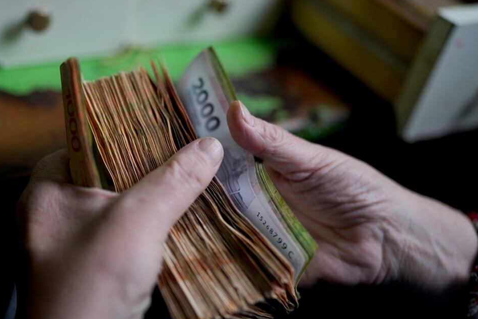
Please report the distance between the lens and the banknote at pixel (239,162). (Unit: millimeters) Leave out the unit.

323

